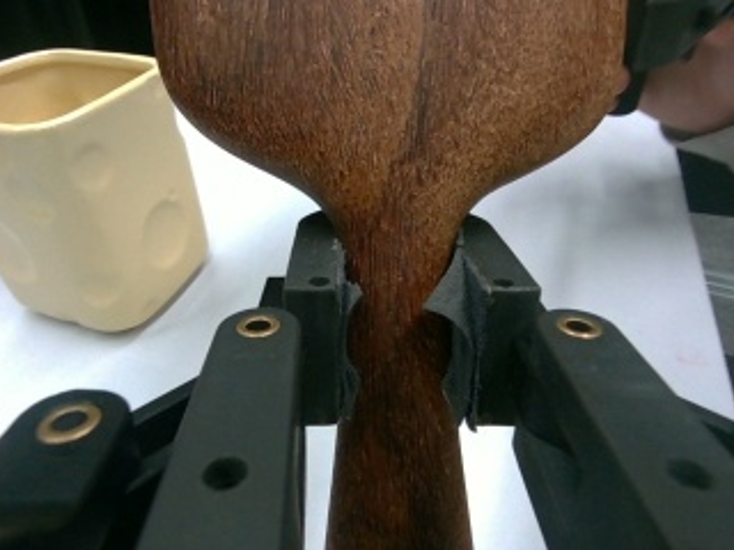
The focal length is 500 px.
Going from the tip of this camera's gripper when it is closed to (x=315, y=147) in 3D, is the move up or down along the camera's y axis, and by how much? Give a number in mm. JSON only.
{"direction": "up", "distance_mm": 25}

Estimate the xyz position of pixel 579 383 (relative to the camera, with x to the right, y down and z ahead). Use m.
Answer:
(0.027, 0.014, 0.064)

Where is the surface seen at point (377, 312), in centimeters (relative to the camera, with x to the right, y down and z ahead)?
(0.2, 0.7, 9.1)

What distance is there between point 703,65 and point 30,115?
0.334 metres

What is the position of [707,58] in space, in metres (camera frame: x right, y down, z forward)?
(0.169, -0.108, 0.249)

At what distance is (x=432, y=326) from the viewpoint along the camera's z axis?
0.091 meters

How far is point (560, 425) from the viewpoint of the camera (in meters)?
0.067

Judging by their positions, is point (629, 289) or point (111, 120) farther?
point (629, 289)

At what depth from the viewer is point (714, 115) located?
276mm

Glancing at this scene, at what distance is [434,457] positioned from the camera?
0.090 meters

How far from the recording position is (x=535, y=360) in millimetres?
75

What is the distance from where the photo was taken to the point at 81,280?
0.216 m

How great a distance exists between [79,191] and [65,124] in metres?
0.026

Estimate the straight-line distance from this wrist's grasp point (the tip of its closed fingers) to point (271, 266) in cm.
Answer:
18.3

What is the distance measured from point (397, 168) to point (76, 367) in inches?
8.13

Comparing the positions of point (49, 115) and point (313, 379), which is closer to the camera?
point (313, 379)

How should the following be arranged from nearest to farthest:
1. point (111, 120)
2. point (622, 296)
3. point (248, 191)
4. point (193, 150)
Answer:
1. point (111, 120)
2. point (622, 296)
3. point (248, 191)
4. point (193, 150)

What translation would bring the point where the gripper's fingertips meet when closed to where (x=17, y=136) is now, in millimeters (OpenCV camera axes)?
(-131, -51, 60)

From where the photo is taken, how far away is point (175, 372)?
0.745ft

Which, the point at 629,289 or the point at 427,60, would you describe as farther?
the point at 629,289

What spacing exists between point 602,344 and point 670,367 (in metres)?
0.193

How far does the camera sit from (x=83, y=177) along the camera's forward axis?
0.615ft

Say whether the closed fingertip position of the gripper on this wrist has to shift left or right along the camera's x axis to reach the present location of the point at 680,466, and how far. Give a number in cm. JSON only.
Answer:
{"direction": "right", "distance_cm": 2.5}

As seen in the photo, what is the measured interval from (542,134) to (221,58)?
0.199 feet

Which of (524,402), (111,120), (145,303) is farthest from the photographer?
(145,303)

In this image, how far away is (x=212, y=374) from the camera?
0.066 meters

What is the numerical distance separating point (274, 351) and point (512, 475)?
0.501ft
